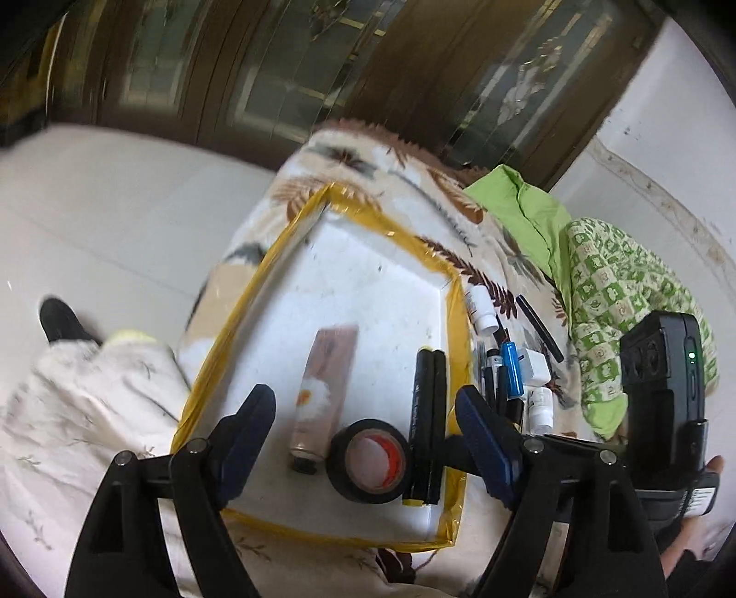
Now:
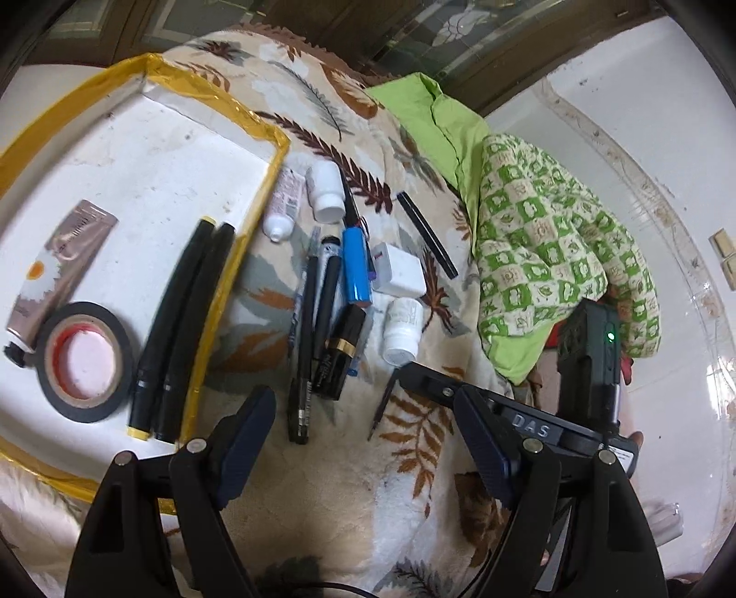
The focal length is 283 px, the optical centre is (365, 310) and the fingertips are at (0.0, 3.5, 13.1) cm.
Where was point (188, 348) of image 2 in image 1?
[440, 442]
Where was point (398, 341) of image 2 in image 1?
[542, 419]
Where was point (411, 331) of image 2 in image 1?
[549, 411]
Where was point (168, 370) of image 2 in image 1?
[432, 458]
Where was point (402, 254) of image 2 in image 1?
[535, 354]
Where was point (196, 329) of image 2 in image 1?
[442, 429]
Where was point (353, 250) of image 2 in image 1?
[510, 359]
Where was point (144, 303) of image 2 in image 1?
[401, 415]
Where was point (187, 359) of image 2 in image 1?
[441, 449]
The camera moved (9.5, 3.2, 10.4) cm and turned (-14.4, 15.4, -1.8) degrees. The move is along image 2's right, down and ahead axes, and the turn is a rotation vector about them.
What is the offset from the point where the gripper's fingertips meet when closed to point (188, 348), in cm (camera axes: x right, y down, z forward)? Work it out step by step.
Match in image 1: (440, 442)
Lens distortion: too large to triangulate
Depth by eye ≈ 13.0 cm
Right of the camera ≈ -9.5 cm
Down from the camera ≈ 2.1 cm
From the fingertips = (right, down, depth) - fingertips = (-9.5, 2.1, 13.0) - (0.0, 3.5, 13.1) = (-9.5, -1.4, -0.1) cm
Is that point where the fingertips would close? no
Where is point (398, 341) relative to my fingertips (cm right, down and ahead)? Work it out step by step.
Match in image 1: (542, 419)
Lens distortion: too large to triangulate
Depth by eye ≈ 23.3 cm
Right of the camera = (x - centre x) · depth / focal length = (398 - 365) · 23.3 / 283 = 2.7 cm
Down from the camera = (y - centre y) · depth / focal length = (341 - 310) · 23.3 / 283 = 2.6 cm
From the fingertips = (right, down, depth) - fingertips = (2.7, 2.6, 23.3) - (0.0, 3.5, 13.1) = (2.7, -0.9, 10.2) cm
Is that point where the fingertips would close? no
